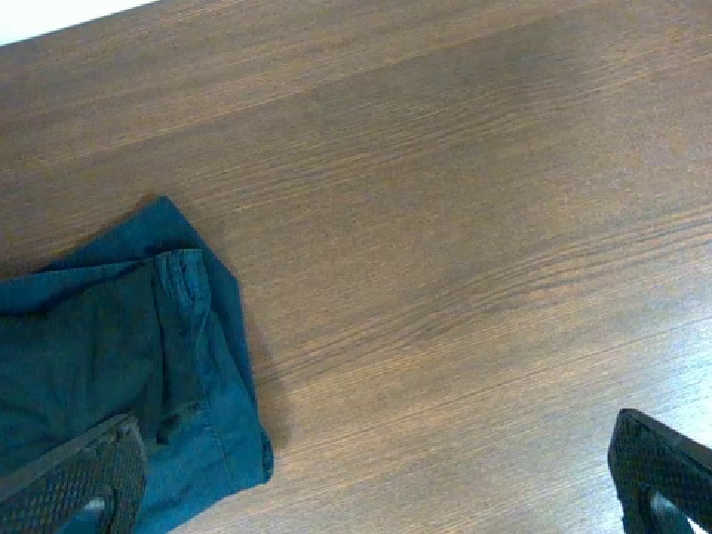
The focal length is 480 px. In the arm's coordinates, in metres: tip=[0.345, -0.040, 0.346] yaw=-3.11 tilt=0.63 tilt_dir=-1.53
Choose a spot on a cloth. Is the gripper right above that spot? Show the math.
Cloth: at (212, 460)
Spot straight below the gripper: (381, 372)
Error right in the image ≈ -0.138 m
Error up in the image ≈ -0.072 m
Image right, in the arm's axes = (cos(yaw), sin(yaw)) = (cos(-3.11), sin(-3.11)) = (-1.000, -0.032)
Image up, in the arm's axes = (-sin(yaw), cos(yaw)) = (0.032, -1.000)
Move = error right × image right + error up × image up = -0.138 × (-1.000, -0.032) + (-0.072) × (0.032, -1.000) = (0.136, 0.076) m
New position = tip + move = (0.345, -0.040) + (0.136, 0.076) = (0.481, 0.036) m
Length of the move = √(0.136² + 0.076²) = 0.156 m
Lined up (within 0.02 m)? 0.156 ≥ 0.02, so no
